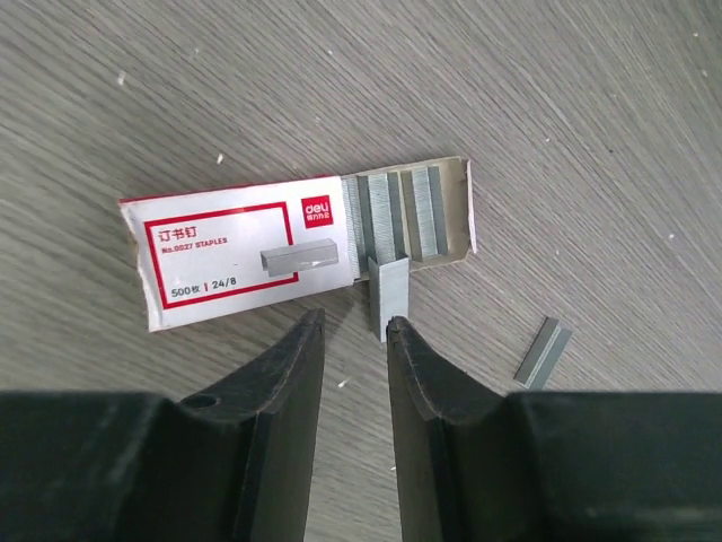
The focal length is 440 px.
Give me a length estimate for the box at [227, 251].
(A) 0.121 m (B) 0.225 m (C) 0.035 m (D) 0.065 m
A
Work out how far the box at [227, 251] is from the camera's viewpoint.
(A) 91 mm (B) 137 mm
B
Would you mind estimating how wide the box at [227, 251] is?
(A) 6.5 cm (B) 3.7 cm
B
